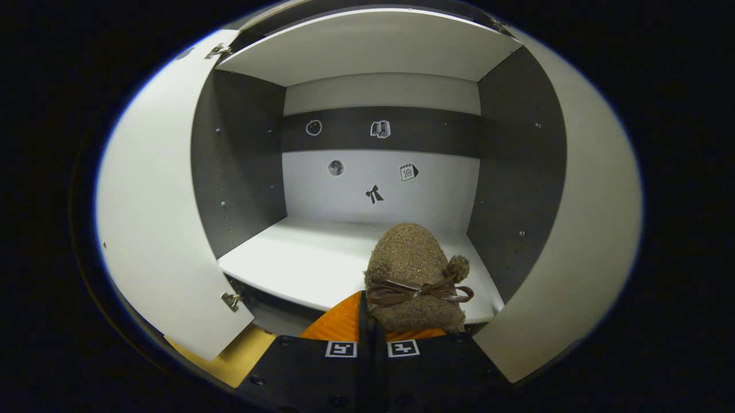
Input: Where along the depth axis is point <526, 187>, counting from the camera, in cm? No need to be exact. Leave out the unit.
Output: 18
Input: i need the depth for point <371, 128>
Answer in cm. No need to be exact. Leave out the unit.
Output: 37
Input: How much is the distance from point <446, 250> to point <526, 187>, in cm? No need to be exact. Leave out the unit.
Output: 21
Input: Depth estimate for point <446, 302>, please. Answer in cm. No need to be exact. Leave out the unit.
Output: 10
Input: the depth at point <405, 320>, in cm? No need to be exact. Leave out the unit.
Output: 9
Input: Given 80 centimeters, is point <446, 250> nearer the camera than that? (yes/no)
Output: yes
